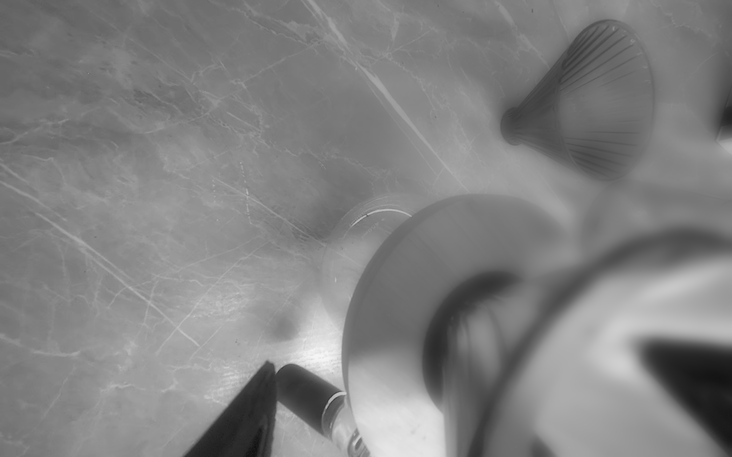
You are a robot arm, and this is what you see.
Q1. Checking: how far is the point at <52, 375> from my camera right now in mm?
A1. Around 182 mm

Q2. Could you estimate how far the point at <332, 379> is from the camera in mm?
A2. Around 236 mm

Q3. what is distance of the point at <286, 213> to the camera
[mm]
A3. Around 208 mm

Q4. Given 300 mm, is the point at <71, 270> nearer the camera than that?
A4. Yes

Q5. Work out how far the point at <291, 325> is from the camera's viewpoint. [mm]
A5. Around 221 mm

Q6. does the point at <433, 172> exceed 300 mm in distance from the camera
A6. No

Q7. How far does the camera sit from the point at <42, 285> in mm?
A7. Around 173 mm

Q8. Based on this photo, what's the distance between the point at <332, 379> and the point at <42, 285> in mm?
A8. Around 196 mm

